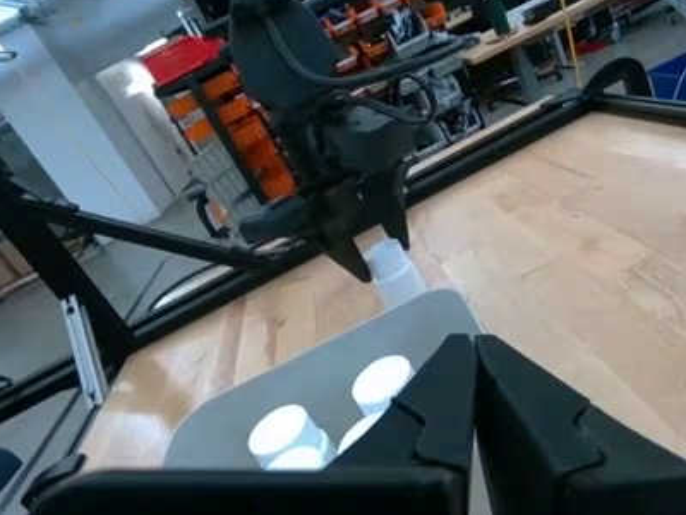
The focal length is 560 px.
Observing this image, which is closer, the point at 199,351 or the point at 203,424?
the point at 203,424

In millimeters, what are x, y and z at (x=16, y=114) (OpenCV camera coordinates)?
(-2861, -1268, 5282)

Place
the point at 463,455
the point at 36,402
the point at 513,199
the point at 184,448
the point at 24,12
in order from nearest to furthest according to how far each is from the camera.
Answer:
1. the point at 463,455
2. the point at 184,448
3. the point at 513,199
4. the point at 36,402
5. the point at 24,12

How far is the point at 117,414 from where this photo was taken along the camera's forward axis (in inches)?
25.28

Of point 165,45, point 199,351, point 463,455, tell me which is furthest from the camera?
point 165,45

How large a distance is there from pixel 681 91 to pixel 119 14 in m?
4.67

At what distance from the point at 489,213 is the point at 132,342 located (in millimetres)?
515

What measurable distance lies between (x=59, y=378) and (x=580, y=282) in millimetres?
720

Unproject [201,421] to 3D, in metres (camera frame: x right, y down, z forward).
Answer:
(-0.086, 0.101, 0.355)

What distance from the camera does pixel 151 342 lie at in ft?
2.63

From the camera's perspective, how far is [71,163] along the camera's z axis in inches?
212.72

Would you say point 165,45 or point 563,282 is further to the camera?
point 165,45

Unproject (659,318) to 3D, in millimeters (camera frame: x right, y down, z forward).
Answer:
(203, 39, 331)

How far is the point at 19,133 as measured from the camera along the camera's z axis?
17.440 ft

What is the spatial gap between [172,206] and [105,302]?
4.95 m

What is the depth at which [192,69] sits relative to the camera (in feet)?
9.47

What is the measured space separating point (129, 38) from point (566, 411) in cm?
585.7

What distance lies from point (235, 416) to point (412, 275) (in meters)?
0.19

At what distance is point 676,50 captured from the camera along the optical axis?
119.43 inches

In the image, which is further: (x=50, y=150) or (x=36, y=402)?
(x=50, y=150)

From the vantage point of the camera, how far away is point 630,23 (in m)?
4.20

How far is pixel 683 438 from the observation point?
253mm

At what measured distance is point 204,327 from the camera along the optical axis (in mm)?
752
